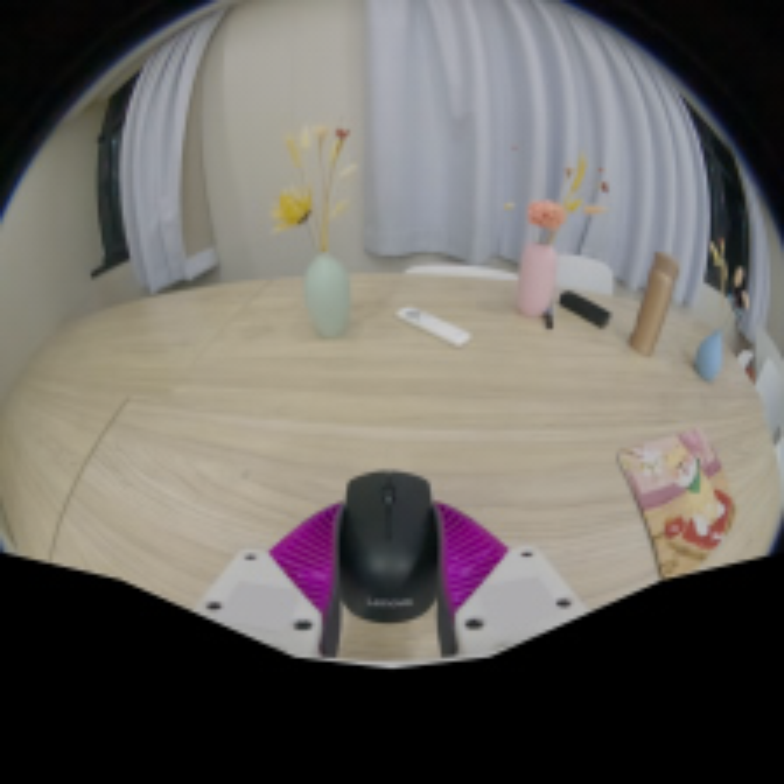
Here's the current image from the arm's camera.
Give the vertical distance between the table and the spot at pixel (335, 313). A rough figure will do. 2 inches
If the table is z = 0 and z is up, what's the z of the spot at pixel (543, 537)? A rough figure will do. 0 inches
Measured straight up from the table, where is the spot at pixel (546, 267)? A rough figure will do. 4 inches
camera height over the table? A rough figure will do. 10 inches
